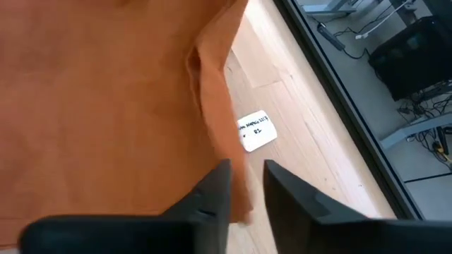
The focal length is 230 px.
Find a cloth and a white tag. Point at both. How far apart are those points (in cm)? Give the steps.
Cloth: pixel (118, 127), depth ≈ 18.9 cm
White tag: pixel (256, 127), depth ≈ 24.7 cm
Gap in the image plane ≈ 12.2 cm
Depth gap = 24.7 - 18.9 = 5.8 cm
Distance = √(gap in the image plane² + depth gap²) = √(12.2² + 5.8²) = 13.5 cm
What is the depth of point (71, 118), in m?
0.176
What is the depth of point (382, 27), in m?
1.992
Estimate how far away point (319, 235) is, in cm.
5.5
